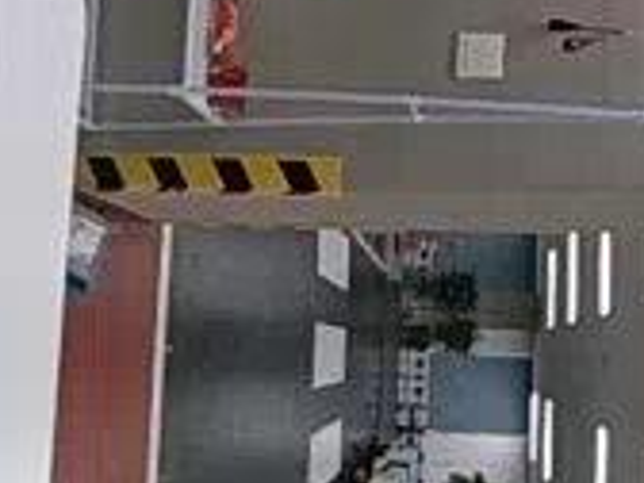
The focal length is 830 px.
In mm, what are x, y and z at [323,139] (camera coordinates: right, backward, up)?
(5, -2290, 276)

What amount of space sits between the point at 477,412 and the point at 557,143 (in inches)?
420.29

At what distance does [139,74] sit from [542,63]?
112.4 centimetres

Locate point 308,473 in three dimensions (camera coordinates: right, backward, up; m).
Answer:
(-0.109, -6.735, -1.903)

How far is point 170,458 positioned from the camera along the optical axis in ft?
11.366

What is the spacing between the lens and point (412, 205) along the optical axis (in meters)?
2.489

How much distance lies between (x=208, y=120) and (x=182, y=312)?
1.540 meters

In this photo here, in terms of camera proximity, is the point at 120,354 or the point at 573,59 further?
the point at 120,354

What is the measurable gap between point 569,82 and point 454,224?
29.86 inches

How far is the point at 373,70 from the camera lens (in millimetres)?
2302

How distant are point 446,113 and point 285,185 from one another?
0.479m

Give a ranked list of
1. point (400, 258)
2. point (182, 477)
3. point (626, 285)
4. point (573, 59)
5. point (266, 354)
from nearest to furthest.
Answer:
point (573, 59) < point (182, 477) < point (266, 354) < point (626, 285) < point (400, 258)

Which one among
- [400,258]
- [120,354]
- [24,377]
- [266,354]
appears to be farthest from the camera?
[400,258]

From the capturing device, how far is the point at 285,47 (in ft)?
7.721

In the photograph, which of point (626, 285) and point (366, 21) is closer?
point (366, 21)

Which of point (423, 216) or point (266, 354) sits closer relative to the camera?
point (423, 216)

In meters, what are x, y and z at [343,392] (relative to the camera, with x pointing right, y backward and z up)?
(0.222, -8.717, -1.601)

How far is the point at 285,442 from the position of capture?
227.79 inches

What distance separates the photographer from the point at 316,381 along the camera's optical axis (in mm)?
6927

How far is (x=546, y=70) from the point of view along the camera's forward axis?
222.0 centimetres

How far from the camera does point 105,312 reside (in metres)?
2.786

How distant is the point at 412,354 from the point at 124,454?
9.953m

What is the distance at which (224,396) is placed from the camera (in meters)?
4.233
